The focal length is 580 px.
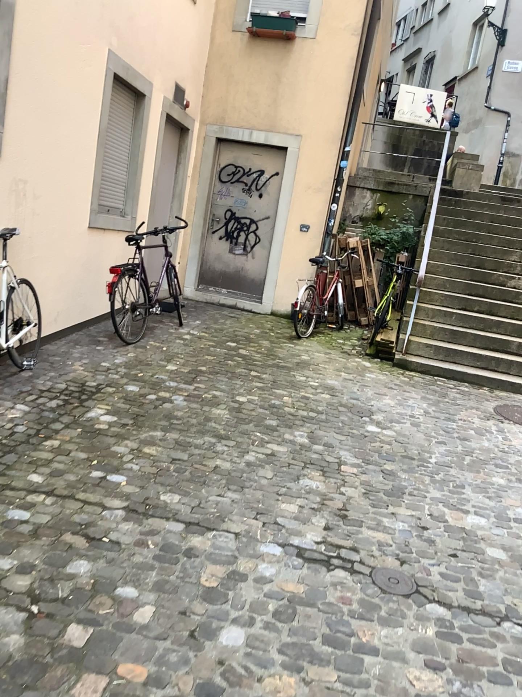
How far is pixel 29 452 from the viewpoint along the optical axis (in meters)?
3.18

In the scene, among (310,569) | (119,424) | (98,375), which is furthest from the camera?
(98,375)

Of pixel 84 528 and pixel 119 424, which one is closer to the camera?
pixel 84 528

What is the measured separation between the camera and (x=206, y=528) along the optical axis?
267 centimetres

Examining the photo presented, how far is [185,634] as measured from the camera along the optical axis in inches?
80.0

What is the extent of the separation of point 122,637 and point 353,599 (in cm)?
91

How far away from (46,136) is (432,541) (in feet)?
12.5

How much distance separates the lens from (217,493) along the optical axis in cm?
302

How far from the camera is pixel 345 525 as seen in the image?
2857 mm

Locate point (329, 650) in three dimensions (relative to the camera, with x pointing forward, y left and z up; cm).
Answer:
(204, -24, -109)

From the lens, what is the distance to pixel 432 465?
12.3 ft

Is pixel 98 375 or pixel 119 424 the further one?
pixel 98 375

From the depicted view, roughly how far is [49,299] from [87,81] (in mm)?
1823

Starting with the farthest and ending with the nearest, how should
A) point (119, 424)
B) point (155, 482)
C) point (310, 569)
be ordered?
point (119, 424) > point (155, 482) > point (310, 569)

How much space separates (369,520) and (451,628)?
0.77 meters

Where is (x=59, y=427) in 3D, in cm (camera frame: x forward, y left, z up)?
(353, 122, -53)

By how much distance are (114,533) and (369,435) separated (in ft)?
6.97

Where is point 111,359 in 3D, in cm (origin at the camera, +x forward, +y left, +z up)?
(493, 126, -16)

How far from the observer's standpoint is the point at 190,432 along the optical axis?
12.3ft

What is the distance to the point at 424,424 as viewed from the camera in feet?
14.7

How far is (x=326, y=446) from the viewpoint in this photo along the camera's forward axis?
3.83m

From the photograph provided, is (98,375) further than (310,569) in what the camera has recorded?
Yes

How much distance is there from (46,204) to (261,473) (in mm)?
2770
